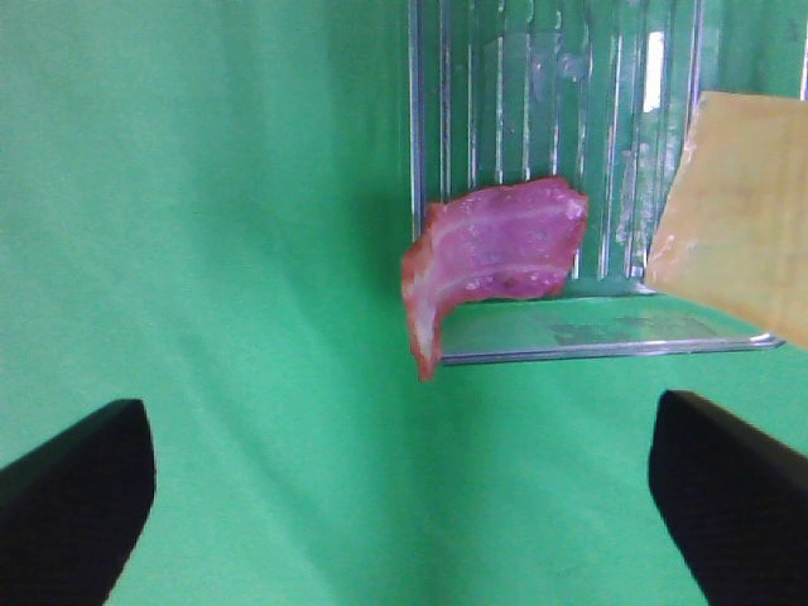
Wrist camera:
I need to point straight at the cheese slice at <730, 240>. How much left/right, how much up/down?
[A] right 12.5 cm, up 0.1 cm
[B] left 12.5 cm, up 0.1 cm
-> A
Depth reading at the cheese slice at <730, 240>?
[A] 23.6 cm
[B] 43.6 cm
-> A
